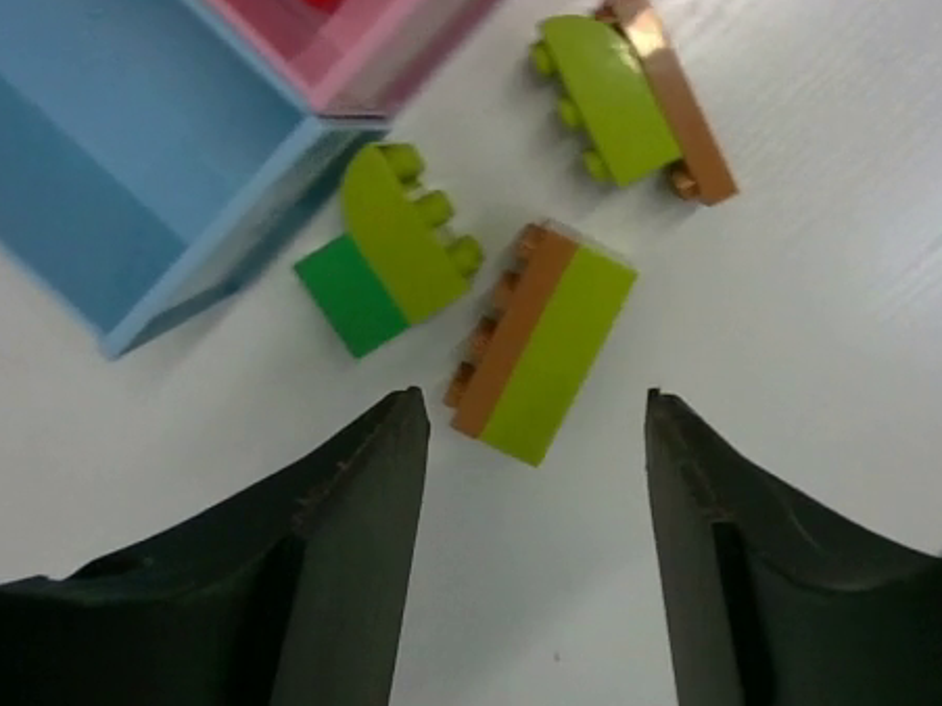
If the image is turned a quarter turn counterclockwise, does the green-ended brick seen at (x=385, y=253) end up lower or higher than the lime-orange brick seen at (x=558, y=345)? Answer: Lower
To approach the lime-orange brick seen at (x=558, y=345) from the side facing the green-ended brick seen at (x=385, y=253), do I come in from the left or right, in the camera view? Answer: Left
